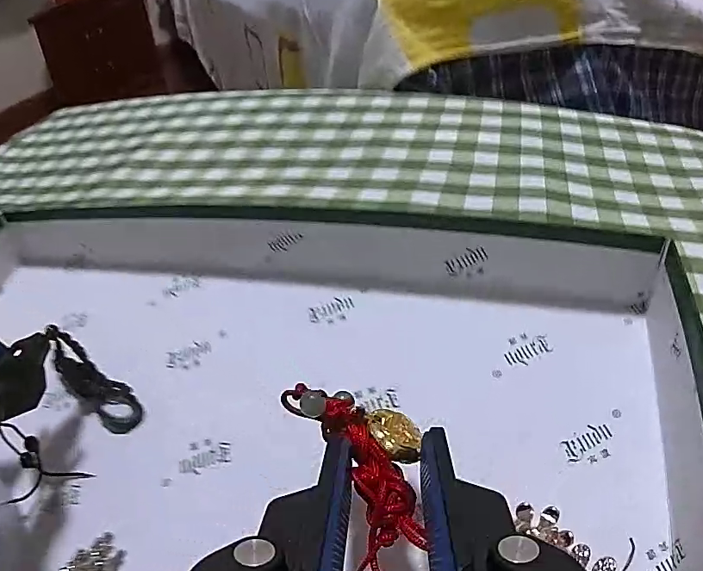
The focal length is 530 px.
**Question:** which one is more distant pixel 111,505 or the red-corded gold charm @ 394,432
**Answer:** Pixel 111,505

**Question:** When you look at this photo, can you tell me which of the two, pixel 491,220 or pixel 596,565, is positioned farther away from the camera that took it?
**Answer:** Pixel 491,220

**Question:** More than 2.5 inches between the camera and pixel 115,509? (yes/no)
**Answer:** Yes

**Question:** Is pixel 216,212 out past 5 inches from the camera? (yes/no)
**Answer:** Yes

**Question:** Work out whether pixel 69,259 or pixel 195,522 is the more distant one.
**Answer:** Pixel 69,259

